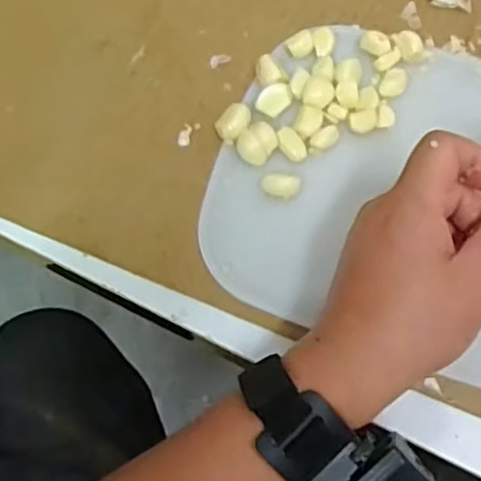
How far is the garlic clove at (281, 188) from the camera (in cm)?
42.2
